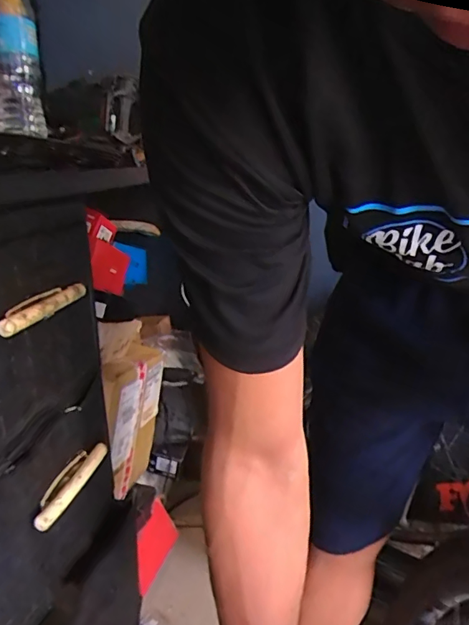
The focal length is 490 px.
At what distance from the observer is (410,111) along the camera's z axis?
0.221m

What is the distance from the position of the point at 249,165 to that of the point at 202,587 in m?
1.042

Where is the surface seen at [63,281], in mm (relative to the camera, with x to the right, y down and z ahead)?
(-192, -35, 551)

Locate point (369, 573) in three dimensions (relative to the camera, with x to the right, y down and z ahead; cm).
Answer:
(18.0, 35.0, 66.8)

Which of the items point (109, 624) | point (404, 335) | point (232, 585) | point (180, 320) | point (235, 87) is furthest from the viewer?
point (180, 320)

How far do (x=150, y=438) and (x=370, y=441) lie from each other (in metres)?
0.614

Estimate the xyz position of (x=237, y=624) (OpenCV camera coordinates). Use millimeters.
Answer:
(2, 238, 377)

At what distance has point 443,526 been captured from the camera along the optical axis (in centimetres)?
121.5

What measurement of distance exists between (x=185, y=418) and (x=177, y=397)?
52mm

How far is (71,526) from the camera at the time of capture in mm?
584

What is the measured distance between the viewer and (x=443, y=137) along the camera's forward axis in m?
0.222

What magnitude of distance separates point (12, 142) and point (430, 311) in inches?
20.21

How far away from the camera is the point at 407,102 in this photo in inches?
8.57

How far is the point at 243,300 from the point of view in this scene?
0.296 meters

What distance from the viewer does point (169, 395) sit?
1.129 meters

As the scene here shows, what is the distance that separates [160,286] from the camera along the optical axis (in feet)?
4.119

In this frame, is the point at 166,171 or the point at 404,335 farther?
the point at 404,335

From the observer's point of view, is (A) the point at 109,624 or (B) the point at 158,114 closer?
(B) the point at 158,114

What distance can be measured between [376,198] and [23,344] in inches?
14.71

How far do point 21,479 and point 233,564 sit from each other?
0.234 m

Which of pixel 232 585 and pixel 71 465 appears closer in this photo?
pixel 232 585

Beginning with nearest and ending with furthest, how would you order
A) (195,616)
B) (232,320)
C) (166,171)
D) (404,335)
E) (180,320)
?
(166,171)
(232,320)
(404,335)
(195,616)
(180,320)

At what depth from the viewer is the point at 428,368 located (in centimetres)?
53.5
